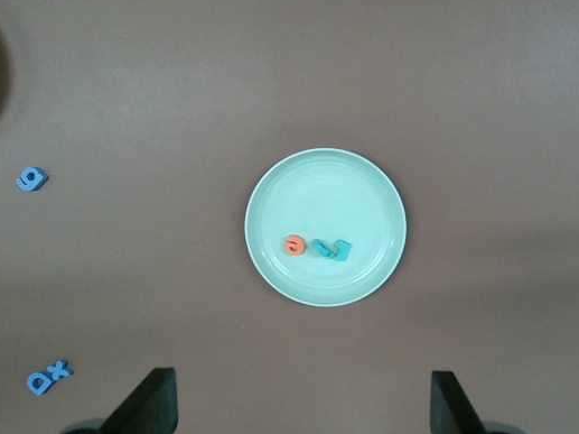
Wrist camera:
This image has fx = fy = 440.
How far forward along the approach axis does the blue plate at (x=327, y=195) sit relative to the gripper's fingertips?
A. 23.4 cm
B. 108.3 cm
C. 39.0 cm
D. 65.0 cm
C
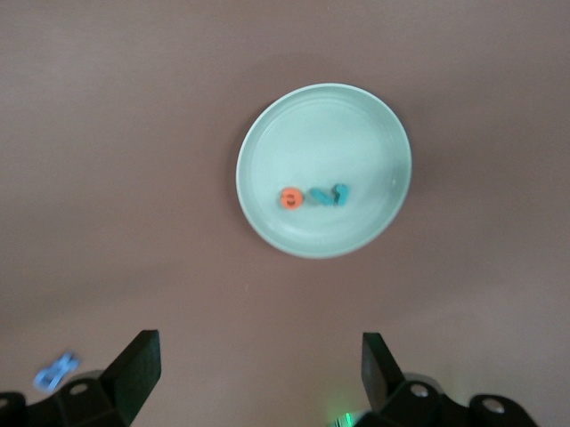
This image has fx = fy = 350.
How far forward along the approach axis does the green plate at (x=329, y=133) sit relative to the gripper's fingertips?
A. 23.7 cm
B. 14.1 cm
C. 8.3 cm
A
